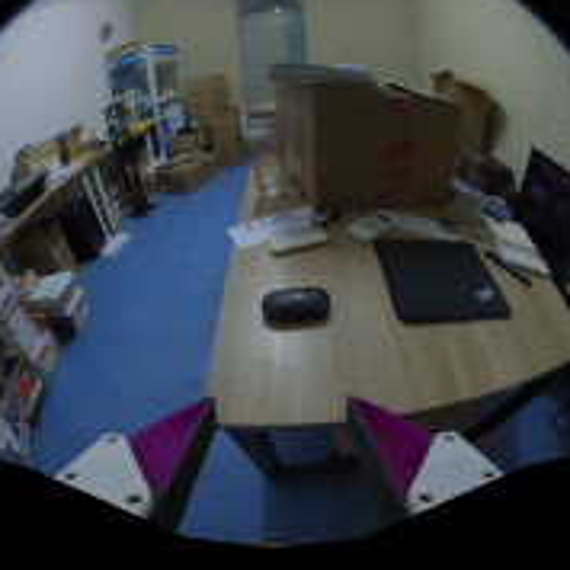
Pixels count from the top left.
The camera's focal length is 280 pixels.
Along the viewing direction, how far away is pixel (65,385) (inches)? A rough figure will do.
41
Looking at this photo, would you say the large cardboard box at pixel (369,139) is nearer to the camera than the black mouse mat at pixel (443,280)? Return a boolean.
False
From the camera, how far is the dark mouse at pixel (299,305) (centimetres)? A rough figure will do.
40
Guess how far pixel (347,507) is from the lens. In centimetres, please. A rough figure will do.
66
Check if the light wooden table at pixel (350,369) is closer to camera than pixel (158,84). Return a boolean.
True
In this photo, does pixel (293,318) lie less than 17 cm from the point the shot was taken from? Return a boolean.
False
